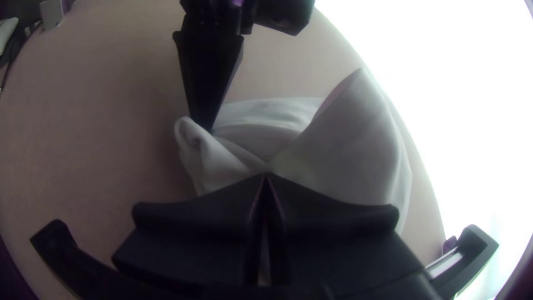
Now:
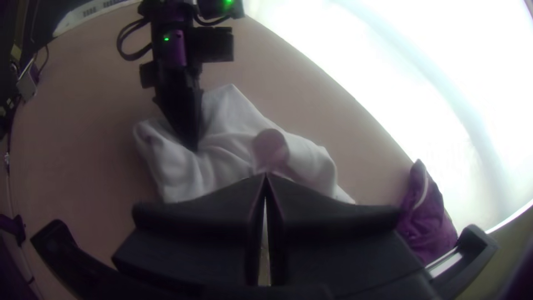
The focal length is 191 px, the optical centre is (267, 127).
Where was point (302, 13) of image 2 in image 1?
[389, 50]
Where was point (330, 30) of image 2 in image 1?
[411, 79]
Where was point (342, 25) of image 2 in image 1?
[424, 79]
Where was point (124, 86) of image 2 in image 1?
hidden
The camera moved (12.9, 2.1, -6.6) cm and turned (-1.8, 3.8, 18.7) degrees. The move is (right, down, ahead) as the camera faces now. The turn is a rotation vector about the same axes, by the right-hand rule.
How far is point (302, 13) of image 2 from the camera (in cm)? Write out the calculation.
In image 1: (389, 50)
Lens distortion: too large to triangulate
Depth by eye: about 54.5 cm
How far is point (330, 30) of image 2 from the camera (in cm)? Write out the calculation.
In image 1: (411, 79)
Lens distortion: too large to triangulate
Depth by eye: about 51.3 cm
